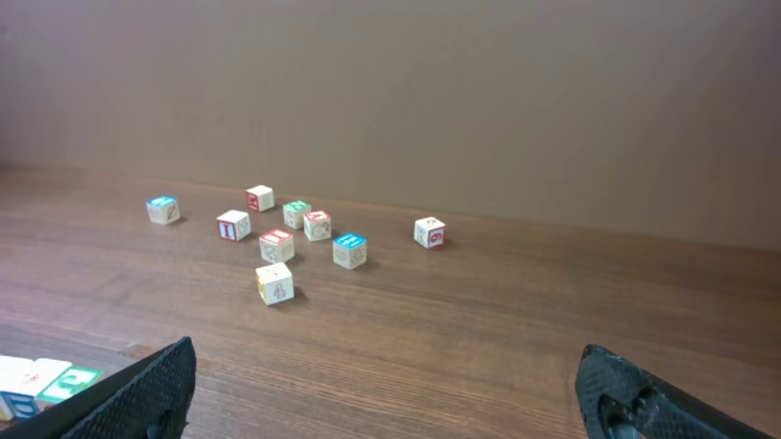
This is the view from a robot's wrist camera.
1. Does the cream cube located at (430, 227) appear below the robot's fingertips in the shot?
No.
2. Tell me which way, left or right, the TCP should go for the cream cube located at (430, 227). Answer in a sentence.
Horizontally, the cream cube located at (430, 227) is offset from the gripper to the right.
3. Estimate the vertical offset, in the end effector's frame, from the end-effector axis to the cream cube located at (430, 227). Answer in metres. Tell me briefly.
The gripper should go 0.155 metres down.
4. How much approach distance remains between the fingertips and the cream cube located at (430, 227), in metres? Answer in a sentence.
The forward distance from the fingertips along the tool axis to the cream cube located at (430, 227) is 0.395 metres.
